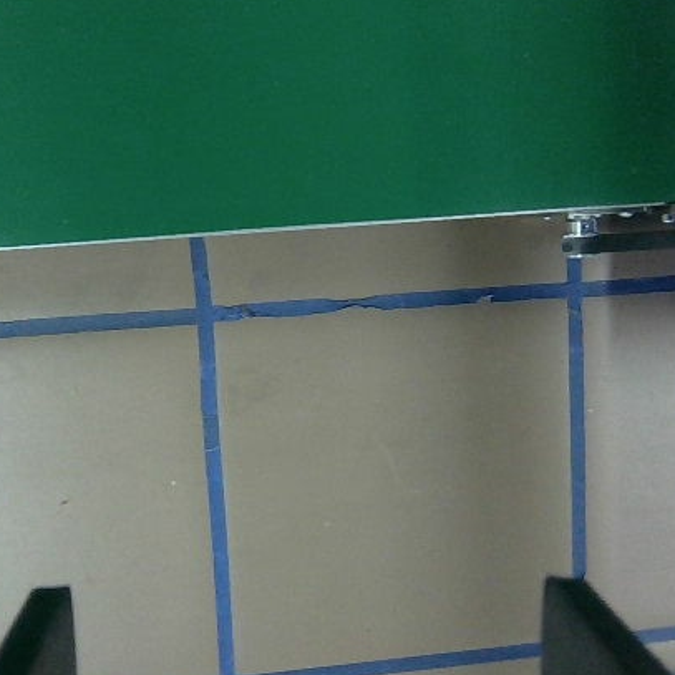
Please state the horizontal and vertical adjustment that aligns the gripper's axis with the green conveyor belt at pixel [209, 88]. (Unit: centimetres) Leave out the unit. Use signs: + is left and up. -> (3.1, 14.9)
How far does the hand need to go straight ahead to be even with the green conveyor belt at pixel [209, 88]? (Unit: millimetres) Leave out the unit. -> 252
